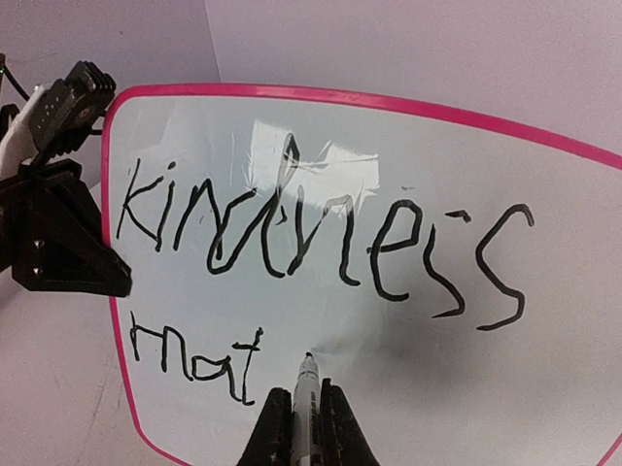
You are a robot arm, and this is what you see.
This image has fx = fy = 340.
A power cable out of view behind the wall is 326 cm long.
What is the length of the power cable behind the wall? The power cable is 326 cm long.
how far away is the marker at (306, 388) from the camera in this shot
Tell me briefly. About 0.089m from the camera.
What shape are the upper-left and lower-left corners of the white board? Smoothly rounded
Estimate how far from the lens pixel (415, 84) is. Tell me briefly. 0.433m.
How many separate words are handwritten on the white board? There are two words written on the board.
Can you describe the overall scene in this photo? A white board with a bright pink edge has handwriting on it in dark ink. A black gripper at the bottom holds a pale marker pointing at the board, and another black mechanical gripper is visible at the left edge. Light reflects off the upper part of the board, and a plain pale wall is behind it.
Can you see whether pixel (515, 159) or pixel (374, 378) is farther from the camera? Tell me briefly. Probably pixel (374, 378).
